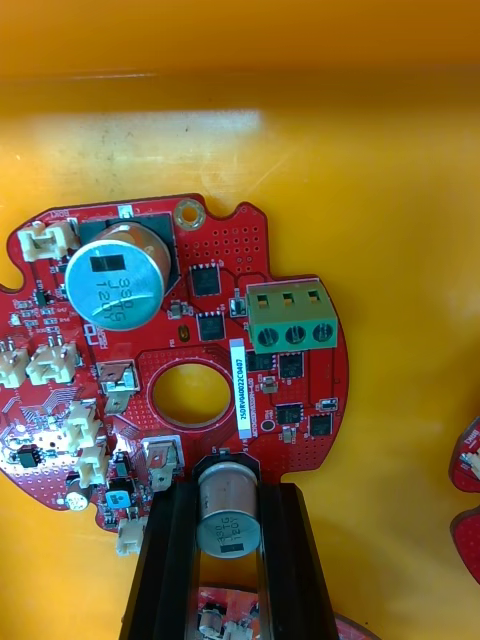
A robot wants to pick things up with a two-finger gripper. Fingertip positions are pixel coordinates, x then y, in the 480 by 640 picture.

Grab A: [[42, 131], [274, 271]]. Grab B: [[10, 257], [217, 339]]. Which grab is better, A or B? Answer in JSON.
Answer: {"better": "B", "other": "slips"}

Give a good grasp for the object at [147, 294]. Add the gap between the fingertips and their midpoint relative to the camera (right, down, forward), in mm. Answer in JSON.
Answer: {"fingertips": [[47, 202], [202, 335]], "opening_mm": 40, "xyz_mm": [-20, -8, 79]}

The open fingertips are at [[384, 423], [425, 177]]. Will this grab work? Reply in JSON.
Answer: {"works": false, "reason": "misses"}

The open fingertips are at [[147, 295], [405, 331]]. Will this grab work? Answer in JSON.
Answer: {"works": false, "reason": "blocked"}

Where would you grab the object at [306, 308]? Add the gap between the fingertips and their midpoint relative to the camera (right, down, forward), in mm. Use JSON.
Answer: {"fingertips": [[281, 241], [297, 379]], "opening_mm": 32, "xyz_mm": [13, 1, 84]}

